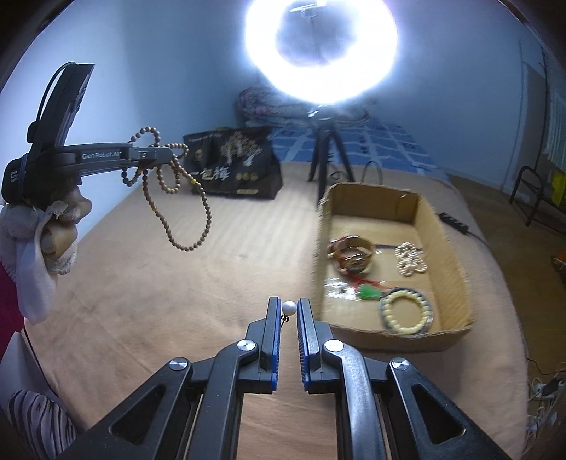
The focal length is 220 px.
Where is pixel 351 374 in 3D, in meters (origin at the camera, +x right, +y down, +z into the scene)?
(0.022, 0.042, 0.060)

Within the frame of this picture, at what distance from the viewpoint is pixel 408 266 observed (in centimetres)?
27.7

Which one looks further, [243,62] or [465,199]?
[465,199]

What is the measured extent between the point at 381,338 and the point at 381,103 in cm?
162.1

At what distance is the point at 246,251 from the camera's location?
1.111ft

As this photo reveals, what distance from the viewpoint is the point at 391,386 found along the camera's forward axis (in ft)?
0.183

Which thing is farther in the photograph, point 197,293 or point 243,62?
point 243,62

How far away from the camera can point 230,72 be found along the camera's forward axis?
90.5cm

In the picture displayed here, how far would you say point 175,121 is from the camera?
2.288ft

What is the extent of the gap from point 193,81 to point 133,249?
0.810m

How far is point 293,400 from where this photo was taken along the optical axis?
174 mm

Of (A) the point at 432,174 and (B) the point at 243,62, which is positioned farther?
(B) the point at 243,62

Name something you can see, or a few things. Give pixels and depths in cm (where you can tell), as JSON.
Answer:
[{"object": "tan blanket", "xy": [177, 301], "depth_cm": 27.2}, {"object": "cream bead bracelet", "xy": [405, 311]}, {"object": "wooden beads", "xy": [184, 212], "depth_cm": 44.6}, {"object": "open cardboard box", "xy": [431, 247], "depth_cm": 27.3}]

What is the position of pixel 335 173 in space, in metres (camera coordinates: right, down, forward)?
(0.130, -0.186, 0.525)

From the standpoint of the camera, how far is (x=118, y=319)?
0.811ft

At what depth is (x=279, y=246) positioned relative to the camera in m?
0.341

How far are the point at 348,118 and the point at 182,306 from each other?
3.739ft

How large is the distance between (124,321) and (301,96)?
47.7 centimetres
